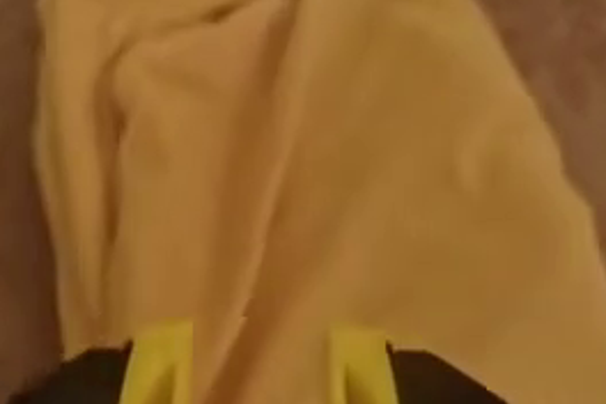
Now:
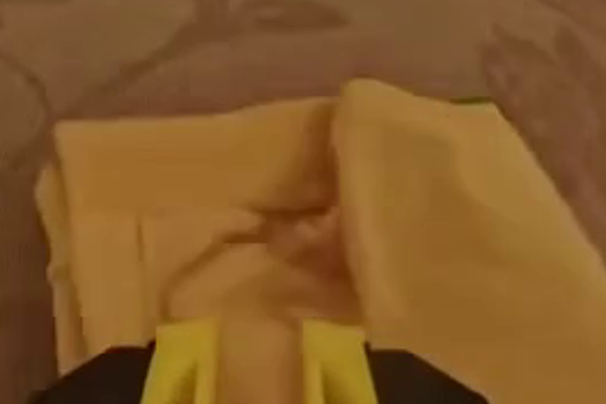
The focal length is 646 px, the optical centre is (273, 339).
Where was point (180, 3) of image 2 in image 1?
out of view
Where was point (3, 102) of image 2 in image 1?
out of view
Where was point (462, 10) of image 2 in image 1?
out of view
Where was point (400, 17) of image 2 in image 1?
out of view
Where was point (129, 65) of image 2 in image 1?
out of view
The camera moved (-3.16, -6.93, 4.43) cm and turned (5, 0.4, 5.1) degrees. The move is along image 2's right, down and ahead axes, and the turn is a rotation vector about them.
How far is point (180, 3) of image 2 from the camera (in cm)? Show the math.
Same point in image 1: out of view, so can't triangulate
Estimated depth ≈ 33.1 cm
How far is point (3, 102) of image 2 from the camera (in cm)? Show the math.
Same point in image 1: out of view, so can't triangulate
Estimated depth ≈ 27.7 cm
